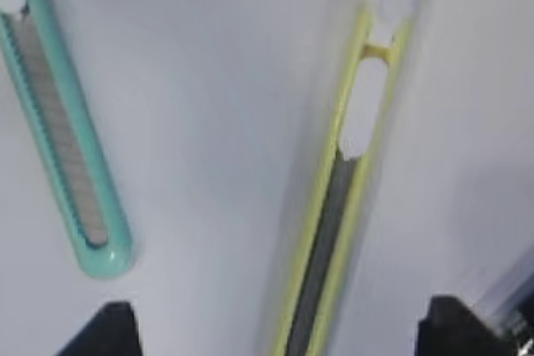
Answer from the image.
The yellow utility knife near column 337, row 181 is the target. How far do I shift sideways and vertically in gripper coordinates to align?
The gripper should go 0.8 inches to the right and 1.1 inches down.
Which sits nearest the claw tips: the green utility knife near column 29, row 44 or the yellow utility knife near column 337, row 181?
Closest is the yellow utility knife.
